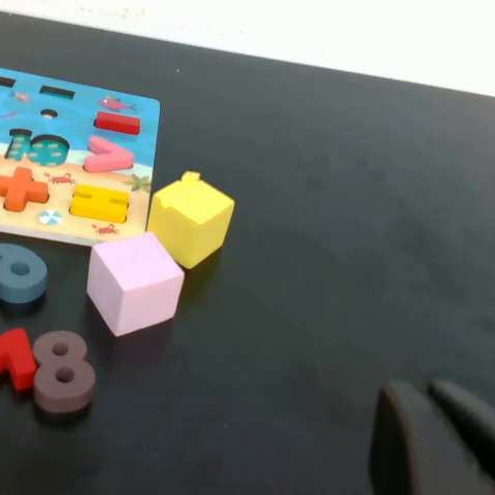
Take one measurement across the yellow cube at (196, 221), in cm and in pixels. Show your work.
Actual size ≈ 4.4 cm
Edge pixels: (166, 187), (219, 247)
Size in pixels = √((219 − 166)² + (247 − 187)²) = 80 px
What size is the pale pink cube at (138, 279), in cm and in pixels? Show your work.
Actual size ≈ 4.4 cm
Edge pixels: (90, 296), (179, 266)
Size in pixels = √((179 − 90)² + (296 − 266)²) = 94 px
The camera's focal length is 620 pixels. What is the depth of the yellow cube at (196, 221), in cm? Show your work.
Depth = focal length × actual size / size in pixels = 620 × 4.4 / 80 = 34.1 cm
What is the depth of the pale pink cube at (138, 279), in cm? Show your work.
Depth = focal length × actual size / size in pixels = 620 × 4.4 / 94 = 29.0 cm
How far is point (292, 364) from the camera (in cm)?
28.5
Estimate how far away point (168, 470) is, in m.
0.233
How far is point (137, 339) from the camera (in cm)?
27.7
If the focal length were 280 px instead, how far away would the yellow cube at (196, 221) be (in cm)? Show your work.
Depth = focal length × actual size / size in pixels = 280 × 4.4 / 80 = 15.4 cm
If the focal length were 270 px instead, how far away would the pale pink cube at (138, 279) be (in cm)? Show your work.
Depth = focal length × actual size / size in pixels = 270 × 4.4 / 94 = 12.6 cm
